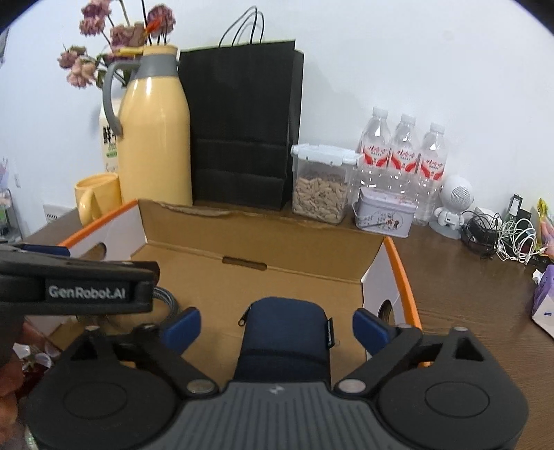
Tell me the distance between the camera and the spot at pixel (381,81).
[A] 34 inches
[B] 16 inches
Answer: [B] 16 inches
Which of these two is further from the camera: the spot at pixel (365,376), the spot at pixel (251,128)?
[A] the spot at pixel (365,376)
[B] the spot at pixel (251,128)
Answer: [B] the spot at pixel (251,128)
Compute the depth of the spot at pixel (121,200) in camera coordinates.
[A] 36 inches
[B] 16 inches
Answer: [B] 16 inches
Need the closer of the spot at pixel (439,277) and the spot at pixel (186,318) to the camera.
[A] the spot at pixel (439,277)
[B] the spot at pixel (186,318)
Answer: [B] the spot at pixel (186,318)
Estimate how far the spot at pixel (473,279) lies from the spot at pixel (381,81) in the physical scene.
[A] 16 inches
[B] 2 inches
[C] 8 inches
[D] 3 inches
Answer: [A] 16 inches
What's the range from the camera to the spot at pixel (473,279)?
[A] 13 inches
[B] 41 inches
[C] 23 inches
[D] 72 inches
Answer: [A] 13 inches
